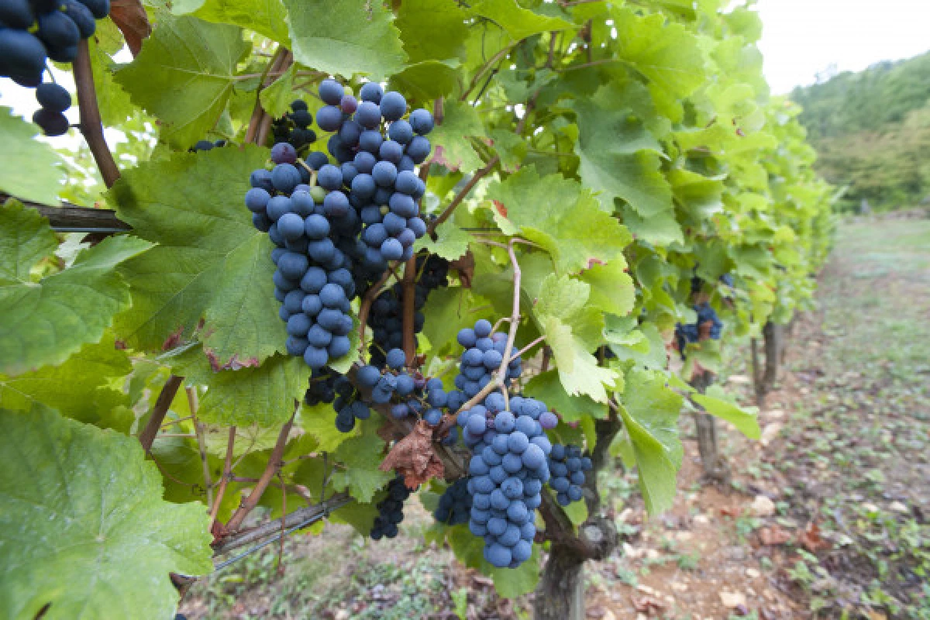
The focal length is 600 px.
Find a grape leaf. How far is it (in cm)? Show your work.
Pixel: (200, 257)
Edges: (176, 153), (222, 367)
Size in pixels = √((222 − 176)² + (367 − 153)²) = 219 px
True size ≈ 13.8 cm
Depth = focal length × true size / size in pixels = 600 × 13.8 / 219 = 37.8 cm
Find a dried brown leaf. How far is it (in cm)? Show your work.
Pixel: (415, 457)
Edges: (408, 487), (425, 422)
Size in pixels = √((425 − 408)² + (487 − 422)²) = 67 px
True size ≈ 4.9 cm
Depth = focal length × true size / size in pixels = 600 × 4.9 / 67 = 43.9 cm
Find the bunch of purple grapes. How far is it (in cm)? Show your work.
Pixel: (376, 166)
Edges: (363, 85), (400, 259)
Size in pixels = √((400 − 363)² + (259 − 85)²) = 178 px
True size ≈ 10.5 cm
Depth = focal length × true size / size in pixels = 600 × 10.5 / 178 = 35.4 cm
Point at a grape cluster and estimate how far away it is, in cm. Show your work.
Pixel: (338, 214)
Edges: (304, 359), (373, 85)
Size in pixels = √((373 − 304)² + (359 − 85)²) = 283 px
True size ≈ 16.7 cm
Depth = focal length × true size / size in pixels = 600 × 16.7 / 283 = 35.4 cm
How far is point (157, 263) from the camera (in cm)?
37.3
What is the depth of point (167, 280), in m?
0.376
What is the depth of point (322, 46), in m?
0.368
